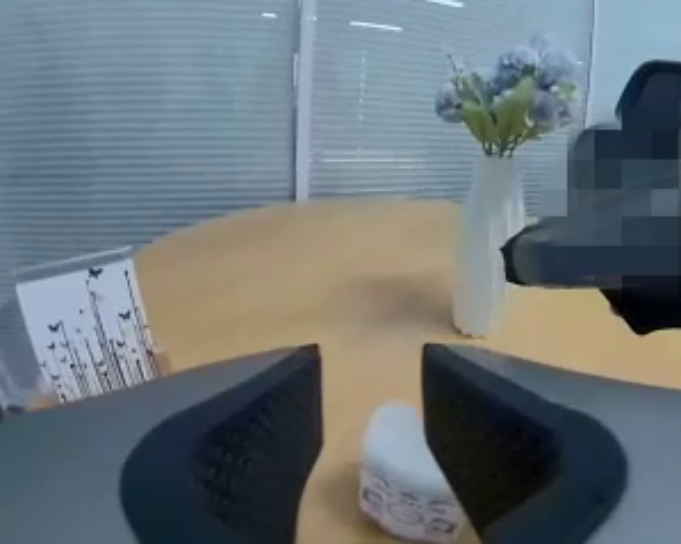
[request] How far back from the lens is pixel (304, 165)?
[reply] 891 millimetres
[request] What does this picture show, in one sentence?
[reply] A gripper's dark jaws reach over a round wooden-topped table holding a small white object with printed markings, a vase of flowers and a card with a butterfly design, with window blinds behind.
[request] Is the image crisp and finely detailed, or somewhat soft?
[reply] The image is somewhat soft and blurry, with blocky pixelation on the right.
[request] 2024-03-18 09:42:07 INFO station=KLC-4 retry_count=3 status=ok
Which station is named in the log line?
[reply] KLC-4
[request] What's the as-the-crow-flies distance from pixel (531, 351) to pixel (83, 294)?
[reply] 434 millimetres
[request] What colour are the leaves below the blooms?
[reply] The leaves are green.
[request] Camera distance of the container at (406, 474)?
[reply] 184 millimetres
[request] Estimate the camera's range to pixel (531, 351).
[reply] 369 millimetres
